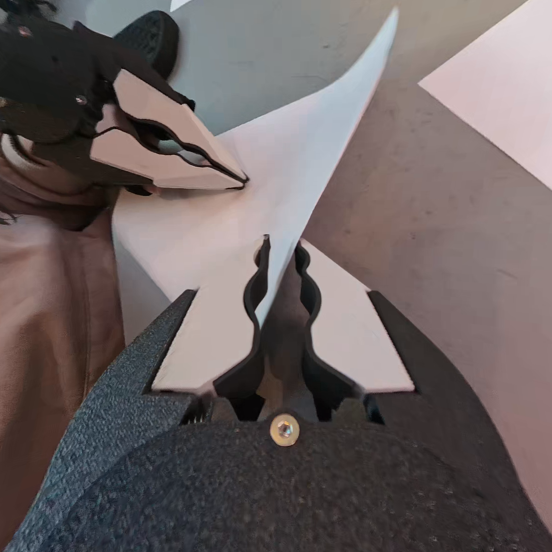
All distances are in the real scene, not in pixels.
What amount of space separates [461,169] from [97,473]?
189mm

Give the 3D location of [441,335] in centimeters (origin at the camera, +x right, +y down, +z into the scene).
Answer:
(8.3, 2.9, 12.4)

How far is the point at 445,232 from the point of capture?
13.3 centimetres

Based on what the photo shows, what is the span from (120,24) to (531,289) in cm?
59.2

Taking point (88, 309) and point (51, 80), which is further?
point (88, 309)

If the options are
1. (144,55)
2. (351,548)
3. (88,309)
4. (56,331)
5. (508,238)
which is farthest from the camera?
(144,55)

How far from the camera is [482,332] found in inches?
4.62

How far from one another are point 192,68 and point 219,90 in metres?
0.07

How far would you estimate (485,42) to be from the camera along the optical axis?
0.14 m

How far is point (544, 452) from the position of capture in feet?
0.33

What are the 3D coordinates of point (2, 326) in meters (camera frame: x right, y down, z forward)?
(-0.211, 0.038, 0.206)

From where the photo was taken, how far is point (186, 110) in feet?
0.59

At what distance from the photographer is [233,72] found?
0.797ft

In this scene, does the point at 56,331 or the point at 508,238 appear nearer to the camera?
the point at 508,238

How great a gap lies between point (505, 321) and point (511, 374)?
0.075ft

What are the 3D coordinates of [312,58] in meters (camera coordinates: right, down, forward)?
(0.031, -0.180, 0.202)

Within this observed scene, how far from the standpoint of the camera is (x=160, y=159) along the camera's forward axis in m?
0.18

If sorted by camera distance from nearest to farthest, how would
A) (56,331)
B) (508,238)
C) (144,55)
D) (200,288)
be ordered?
(200,288) < (508,238) < (56,331) < (144,55)

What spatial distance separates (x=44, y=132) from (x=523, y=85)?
0.28 m

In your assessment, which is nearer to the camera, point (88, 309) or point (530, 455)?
point (530, 455)

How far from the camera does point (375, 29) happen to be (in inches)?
7.15

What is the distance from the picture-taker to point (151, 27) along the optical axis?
0.972 ft

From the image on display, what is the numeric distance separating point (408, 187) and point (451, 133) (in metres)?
0.04
